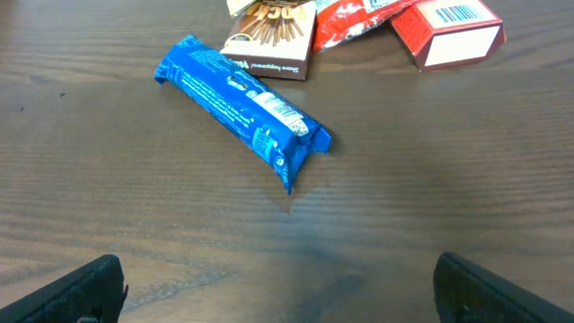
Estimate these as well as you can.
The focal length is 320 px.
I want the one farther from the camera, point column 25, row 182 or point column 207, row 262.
Point column 25, row 182
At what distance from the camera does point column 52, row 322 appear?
About 7 cm
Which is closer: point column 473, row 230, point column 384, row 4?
Point column 473, row 230
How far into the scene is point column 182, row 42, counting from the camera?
About 27 cm
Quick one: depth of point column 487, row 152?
About 24 cm
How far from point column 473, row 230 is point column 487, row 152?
About 7 cm
